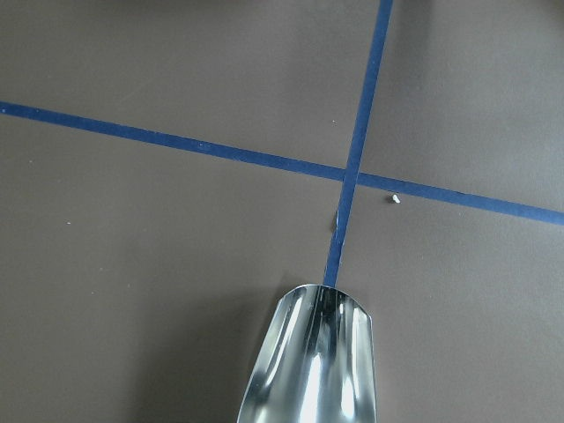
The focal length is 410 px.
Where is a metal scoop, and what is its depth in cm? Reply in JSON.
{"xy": [312, 376], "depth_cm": 29.3}
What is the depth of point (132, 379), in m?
0.322
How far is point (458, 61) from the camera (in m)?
0.327
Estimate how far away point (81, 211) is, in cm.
32.8
